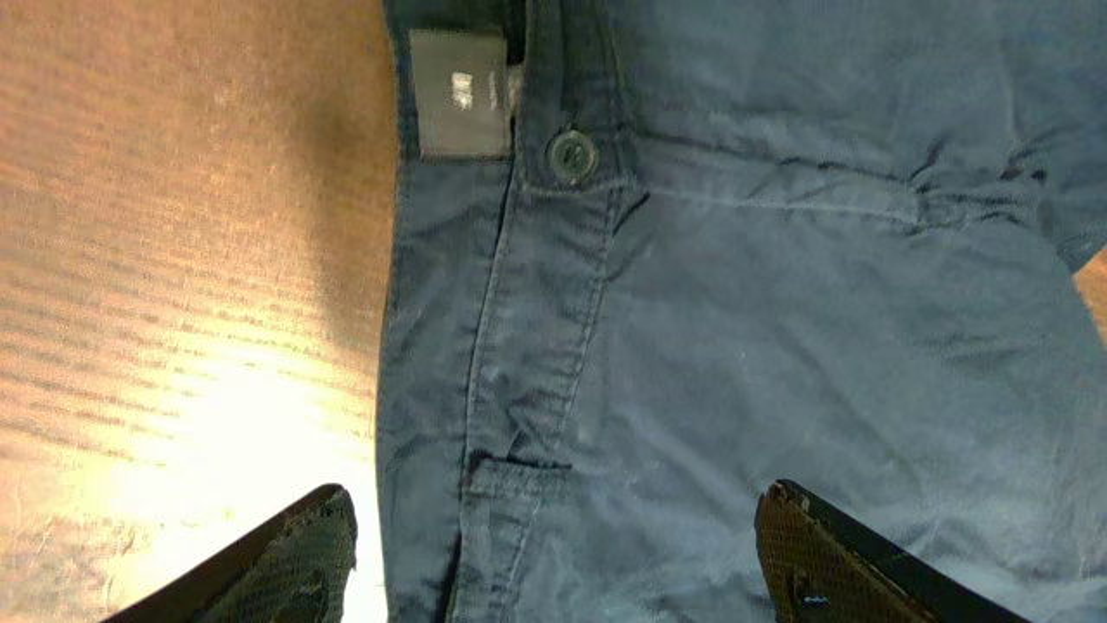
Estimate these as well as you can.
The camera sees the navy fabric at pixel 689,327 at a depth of 23.1 cm.
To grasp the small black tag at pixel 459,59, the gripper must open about 3.0 cm.
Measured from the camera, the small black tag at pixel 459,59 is 18.5 cm away.
